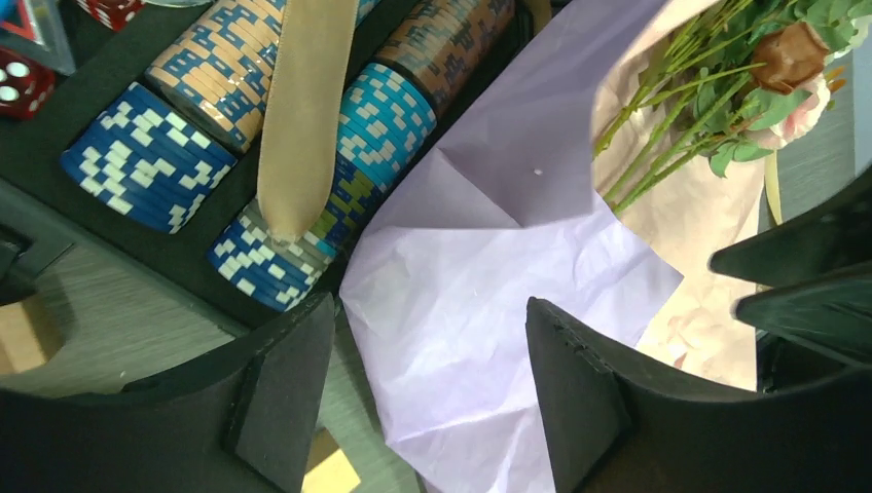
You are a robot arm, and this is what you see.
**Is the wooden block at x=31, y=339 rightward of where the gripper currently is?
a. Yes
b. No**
b.

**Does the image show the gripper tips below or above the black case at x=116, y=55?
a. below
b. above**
a.

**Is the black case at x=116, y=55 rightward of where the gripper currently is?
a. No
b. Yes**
a.

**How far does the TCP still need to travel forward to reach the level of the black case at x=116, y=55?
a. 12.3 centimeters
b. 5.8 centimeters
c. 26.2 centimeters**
b.

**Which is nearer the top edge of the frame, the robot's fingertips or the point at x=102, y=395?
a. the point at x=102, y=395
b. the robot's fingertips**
b.

